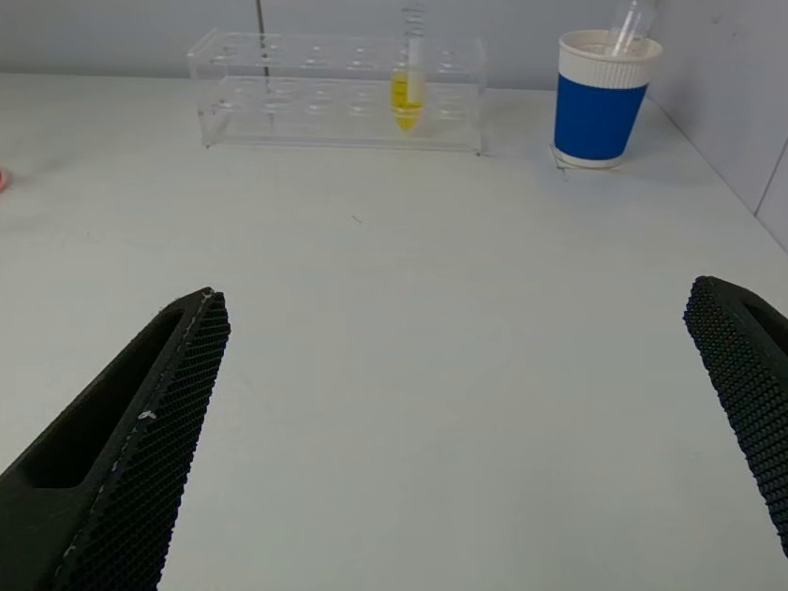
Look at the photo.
* **the cup @ (603, 79) - width (cm):** 6.3
* **the cup @ (603, 79) longest dimension (cm):** 11.0
* **lens-to-cup @ (603, 79) distance (cm):** 45.0
